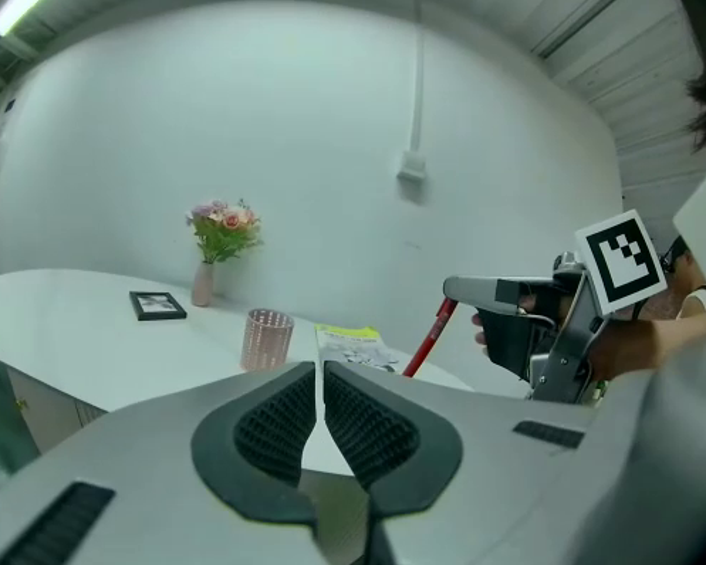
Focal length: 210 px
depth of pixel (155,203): 0.559 m.
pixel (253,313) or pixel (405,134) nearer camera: Pixel (253,313).
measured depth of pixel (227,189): 0.610 m.
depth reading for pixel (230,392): 0.071 m.
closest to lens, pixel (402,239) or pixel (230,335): Pixel (230,335).
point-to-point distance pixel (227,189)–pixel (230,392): 0.749 m.
